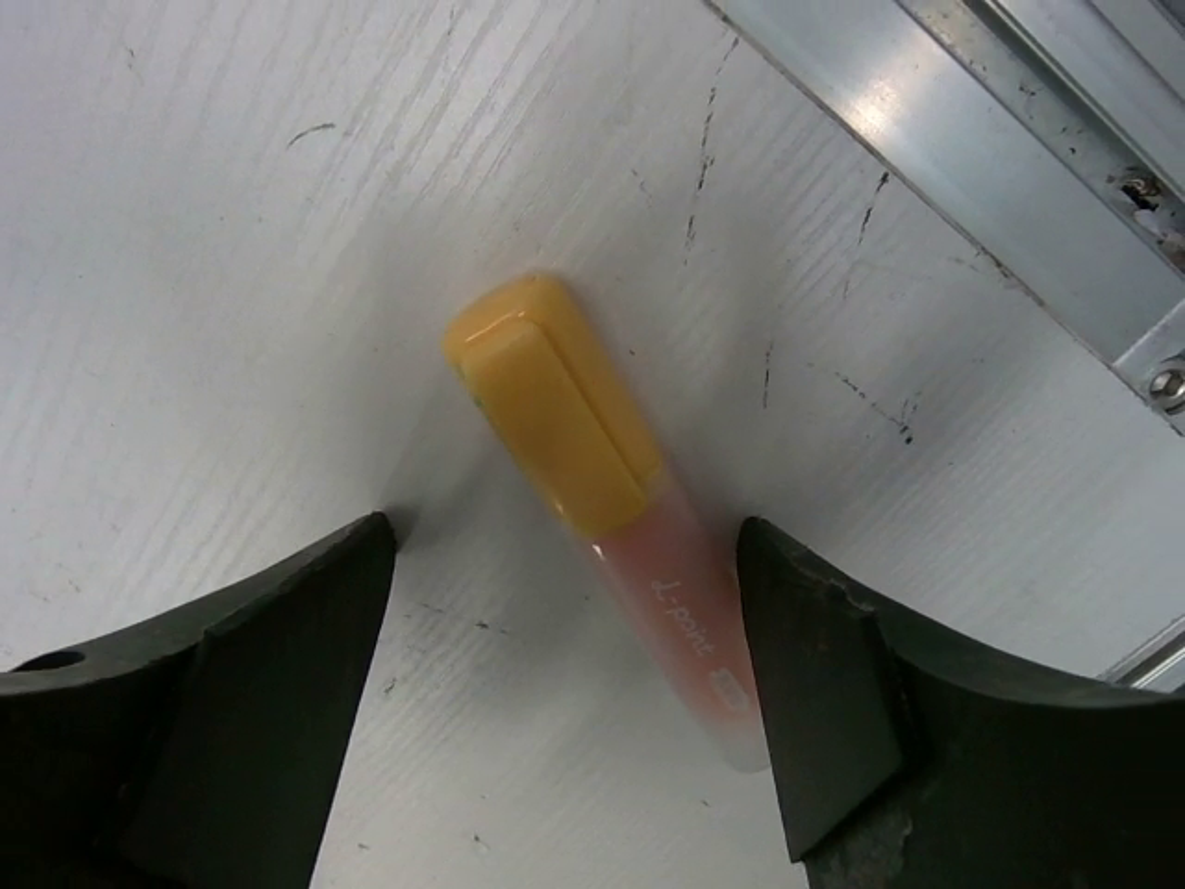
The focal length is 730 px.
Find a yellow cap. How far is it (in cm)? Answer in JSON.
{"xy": [524, 350], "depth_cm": 11.9}
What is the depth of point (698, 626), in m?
0.14
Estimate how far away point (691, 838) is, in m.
0.19
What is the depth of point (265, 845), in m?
0.10
